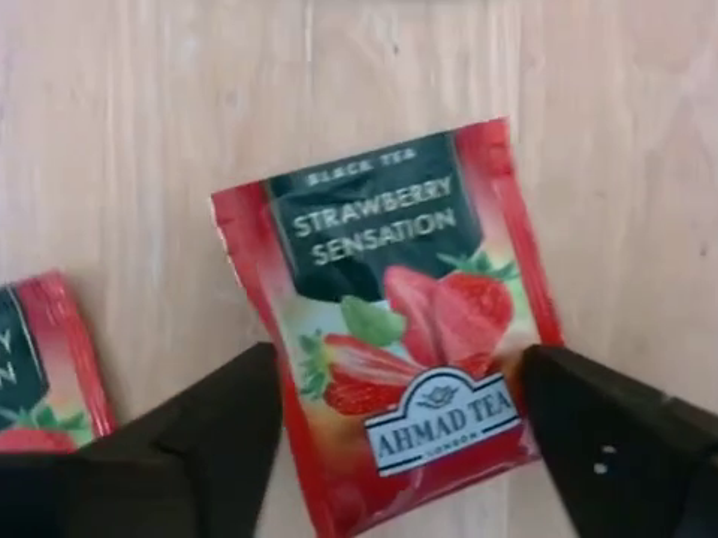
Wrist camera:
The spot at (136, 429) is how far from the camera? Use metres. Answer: The depth is 0.064 m.
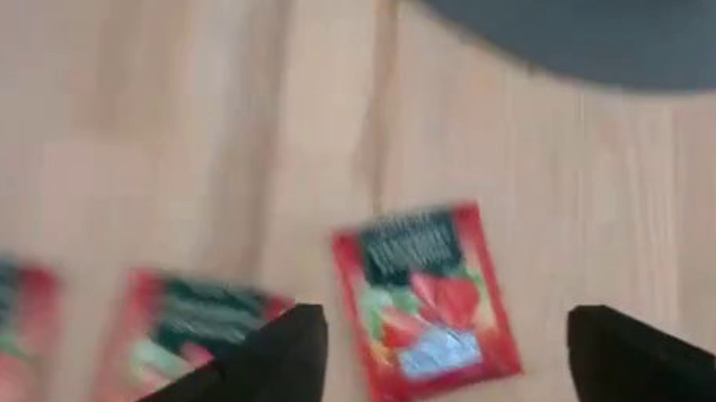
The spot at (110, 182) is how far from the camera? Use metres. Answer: The depth is 0.214 m.
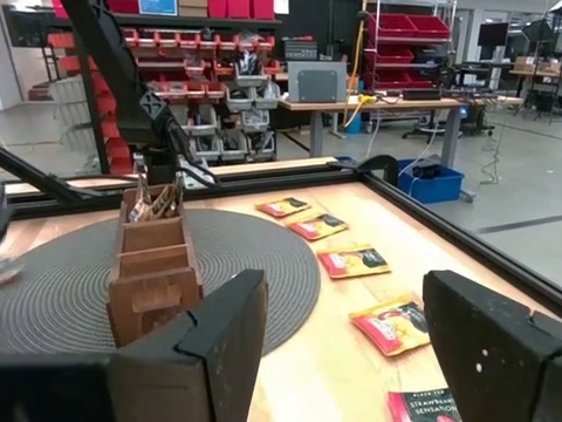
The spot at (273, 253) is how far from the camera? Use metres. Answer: The depth is 0.483 m.
